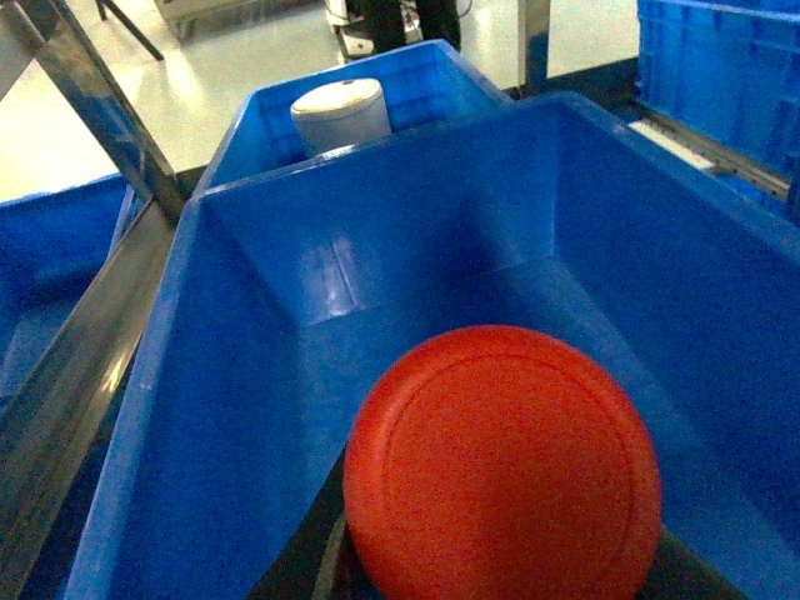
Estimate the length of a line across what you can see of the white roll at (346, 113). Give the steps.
Actual size ≈ 13.9 cm
Opposite edges: (296, 126), (385, 104)
Size in pixels = √((385 - 296)² + (126 - 104)²) = 92 px
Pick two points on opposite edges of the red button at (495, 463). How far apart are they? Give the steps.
Actual size ≈ 4.0 cm
Opposite edges: (345, 463), (656, 463)
Size in pixels = 656 - 345 = 311 px
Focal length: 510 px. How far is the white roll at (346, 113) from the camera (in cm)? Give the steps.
Depth = focal length × actual size / size in pixels = 510 × 13.9 / 92 = 77.1 cm
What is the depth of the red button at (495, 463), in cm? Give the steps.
Depth = focal length × actual size / size in pixels = 510 × 4.0 / 311 = 6.6 cm
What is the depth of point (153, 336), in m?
0.30
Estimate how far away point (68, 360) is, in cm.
53.7
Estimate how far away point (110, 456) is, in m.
0.23
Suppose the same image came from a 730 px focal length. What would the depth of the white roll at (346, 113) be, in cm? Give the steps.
Depth = focal length × actual size / size in pixels = 730 × 13.9 / 92 = 110.3 cm
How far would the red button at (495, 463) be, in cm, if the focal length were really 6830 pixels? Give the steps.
Depth = focal length × actual size / size in pixels = 6830 × 4.0 / 311 = 87.8 cm
